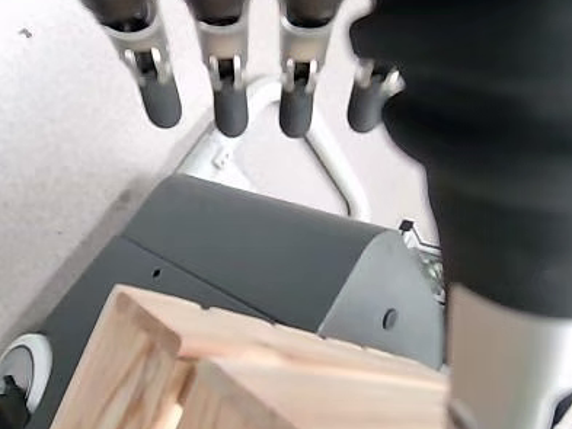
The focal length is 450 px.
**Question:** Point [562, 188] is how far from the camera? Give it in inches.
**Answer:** 2.0 in, roughly.

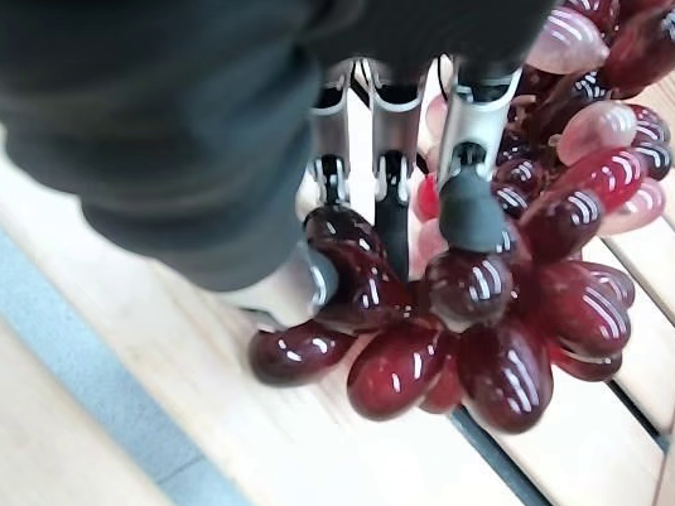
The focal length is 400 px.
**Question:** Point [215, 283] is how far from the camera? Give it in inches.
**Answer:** 3.0 in, roughly.

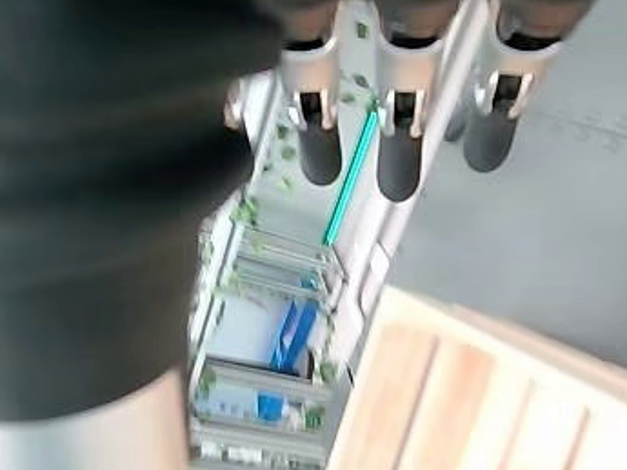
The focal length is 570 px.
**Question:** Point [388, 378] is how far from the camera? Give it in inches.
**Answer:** 18.8 in, roughly.

